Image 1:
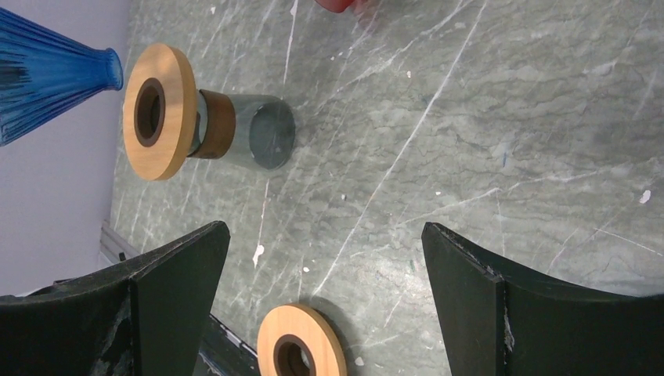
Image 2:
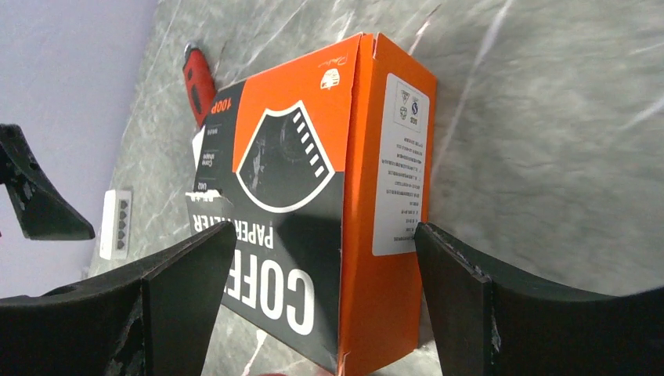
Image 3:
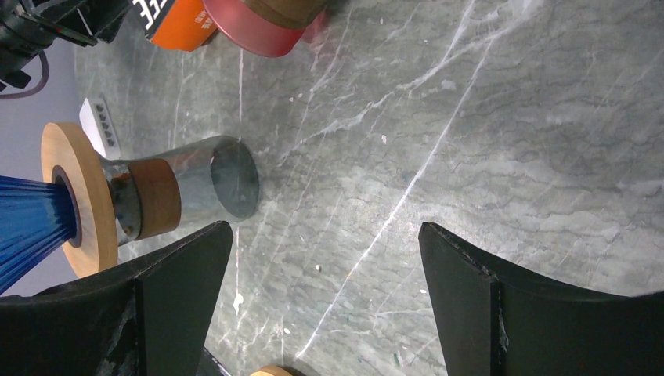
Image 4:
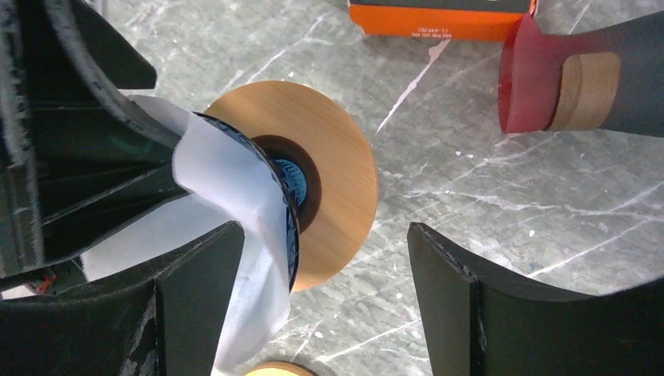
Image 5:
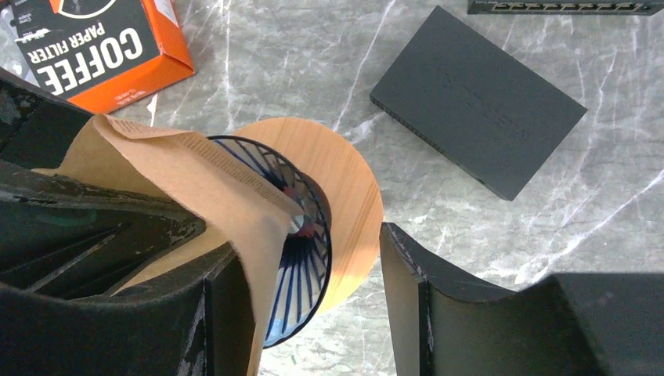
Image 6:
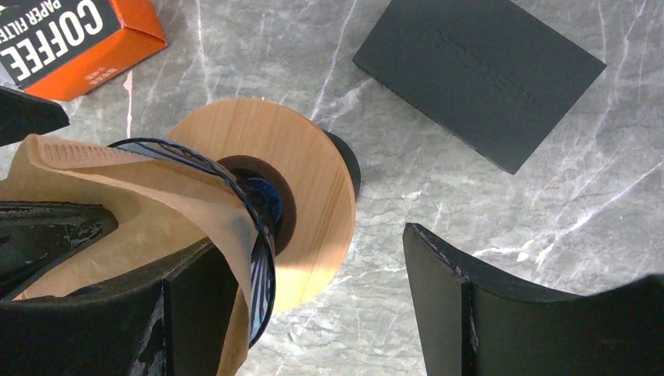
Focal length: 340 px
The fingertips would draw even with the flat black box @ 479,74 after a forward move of 15.1 centimeters.
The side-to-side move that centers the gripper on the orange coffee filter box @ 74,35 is 22.4 centimeters left.
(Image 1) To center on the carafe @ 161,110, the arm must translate left.
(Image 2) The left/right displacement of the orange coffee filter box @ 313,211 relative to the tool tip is 0.4 centimeters left.
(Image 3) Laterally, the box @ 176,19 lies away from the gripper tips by 13.3 centimeters left.
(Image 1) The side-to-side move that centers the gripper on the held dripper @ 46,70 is 17.8 centimeters left.
